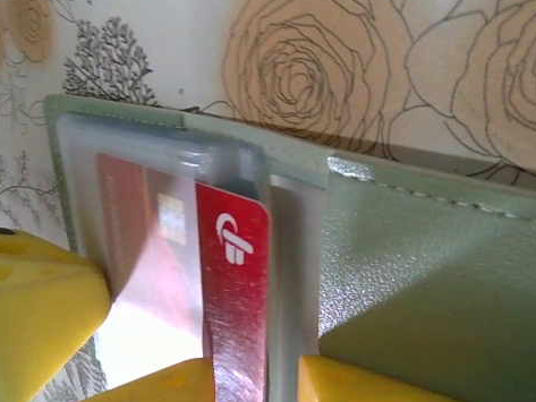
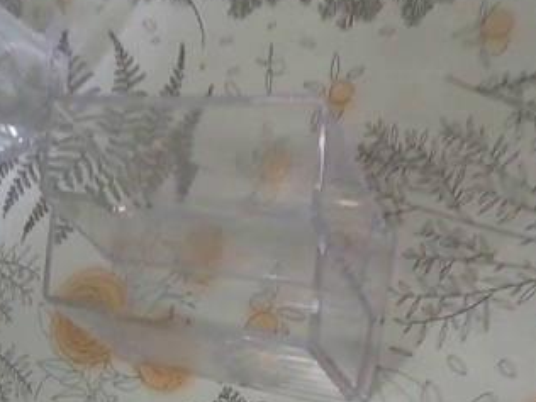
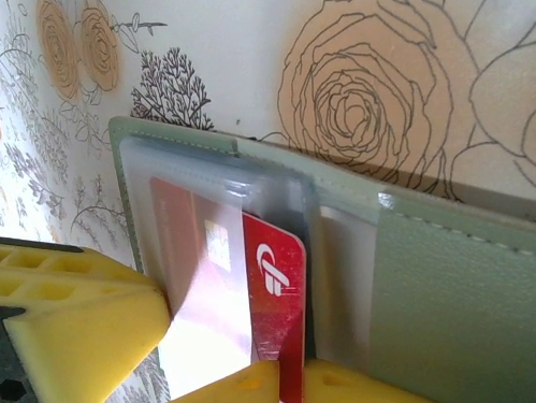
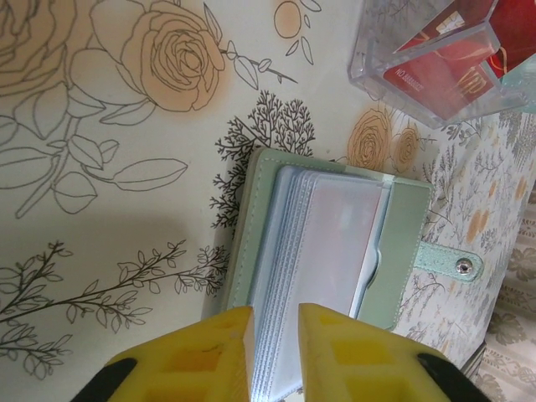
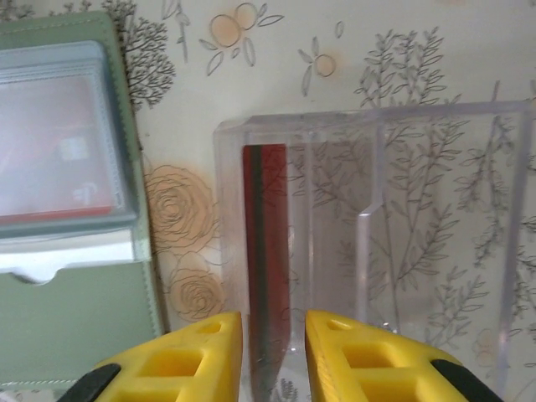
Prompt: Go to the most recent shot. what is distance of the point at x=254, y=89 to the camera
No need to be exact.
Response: roughly 13 centimetres

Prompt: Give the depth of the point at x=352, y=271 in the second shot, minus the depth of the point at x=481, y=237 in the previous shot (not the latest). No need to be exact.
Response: -18 centimetres

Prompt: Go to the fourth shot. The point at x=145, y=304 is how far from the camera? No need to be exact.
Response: roughly 10 centimetres

